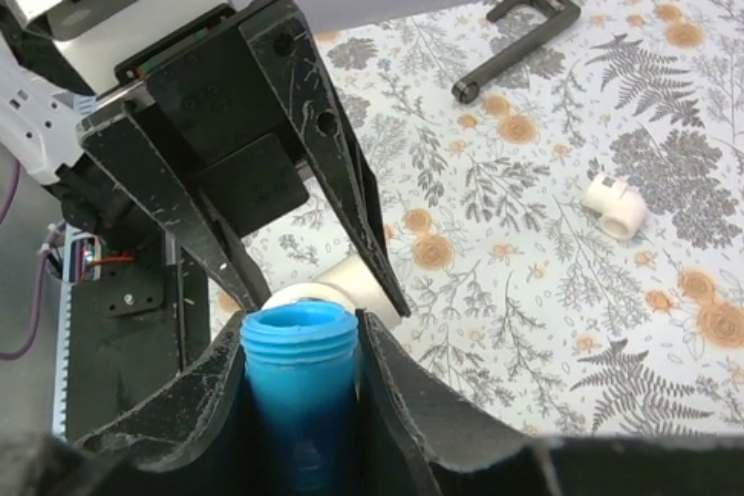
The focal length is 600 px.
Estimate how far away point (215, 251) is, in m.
0.229
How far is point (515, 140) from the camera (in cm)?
65.5
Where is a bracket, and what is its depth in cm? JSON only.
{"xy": [524, 48], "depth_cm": 69.9}
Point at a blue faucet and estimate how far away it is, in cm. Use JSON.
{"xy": [300, 406], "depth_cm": 10.6}
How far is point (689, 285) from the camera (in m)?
0.548
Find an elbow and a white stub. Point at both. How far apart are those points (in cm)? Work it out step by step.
Elbow: pixel (342, 288), depth ≈ 22.4 cm
White stub: pixel (619, 204), depth ≈ 56.1 cm
Difference across the image ≈ 28.3 cm
Depth difference = 56.1 - 22.4 = 33.7 cm
Total distance = √(difference across the image² + depth difference²) = √(28.3² + 33.7²) = 44.0 cm
